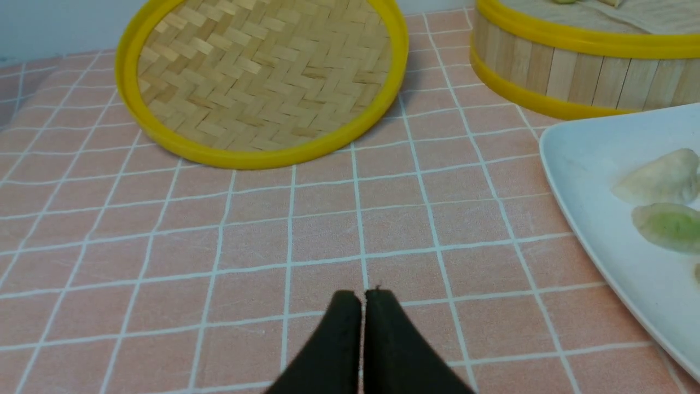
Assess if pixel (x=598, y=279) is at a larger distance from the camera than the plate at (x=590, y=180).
No.
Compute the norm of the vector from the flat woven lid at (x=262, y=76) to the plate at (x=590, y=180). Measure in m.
0.295
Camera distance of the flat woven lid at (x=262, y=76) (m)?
0.463
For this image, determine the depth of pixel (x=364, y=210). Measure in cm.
34.4
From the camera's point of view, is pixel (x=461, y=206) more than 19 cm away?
Yes.
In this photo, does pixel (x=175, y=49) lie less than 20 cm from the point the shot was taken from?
No.
